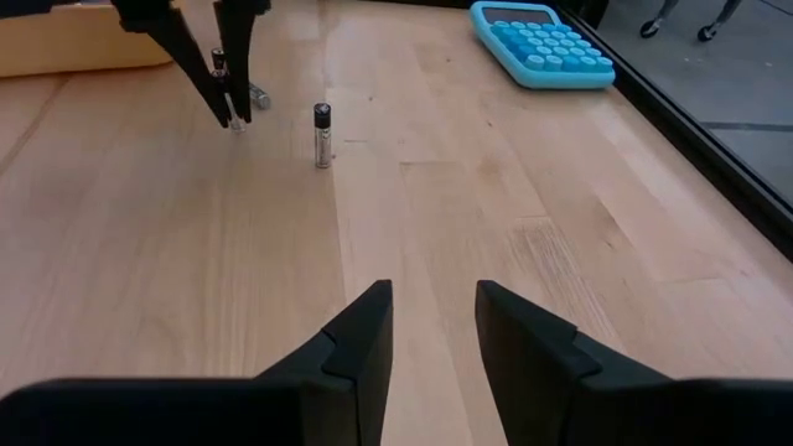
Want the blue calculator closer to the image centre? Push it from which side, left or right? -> right
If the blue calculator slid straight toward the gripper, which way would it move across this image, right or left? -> left
